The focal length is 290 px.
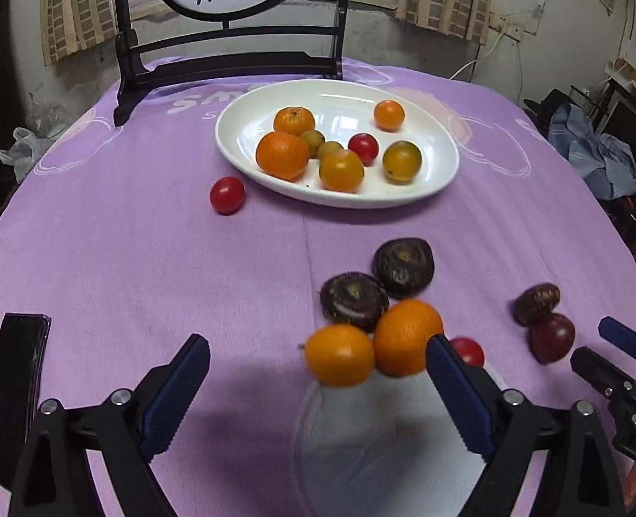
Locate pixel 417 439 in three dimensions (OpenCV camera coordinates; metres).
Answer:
(0.059, 0.107, 0.138)

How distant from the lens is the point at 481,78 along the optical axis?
887 mm

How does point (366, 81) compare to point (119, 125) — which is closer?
point (119, 125)

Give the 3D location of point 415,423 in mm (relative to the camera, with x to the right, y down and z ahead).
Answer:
(58, 98, 144)

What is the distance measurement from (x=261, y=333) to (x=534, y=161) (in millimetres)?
453

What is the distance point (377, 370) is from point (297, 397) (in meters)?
0.051

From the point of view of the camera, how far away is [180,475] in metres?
0.113

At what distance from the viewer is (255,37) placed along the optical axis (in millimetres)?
782

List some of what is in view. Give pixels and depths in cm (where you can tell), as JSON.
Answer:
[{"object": "white plate", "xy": [434, 171], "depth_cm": 27.0}, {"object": "red tomato", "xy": [467, 351]}, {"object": "purple tablecloth", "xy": [133, 257], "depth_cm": 19.4}]

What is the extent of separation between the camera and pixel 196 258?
0.200 meters

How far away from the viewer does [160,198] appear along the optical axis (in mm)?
234

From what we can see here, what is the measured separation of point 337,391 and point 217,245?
0.135 meters

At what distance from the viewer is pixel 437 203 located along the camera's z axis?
260 millimetres

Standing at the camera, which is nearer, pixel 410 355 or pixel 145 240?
pixel 410 355

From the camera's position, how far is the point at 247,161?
0.257 m

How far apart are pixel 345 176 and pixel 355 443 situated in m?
0.189

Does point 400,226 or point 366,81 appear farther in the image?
point 366,81

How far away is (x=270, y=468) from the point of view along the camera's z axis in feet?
0.408
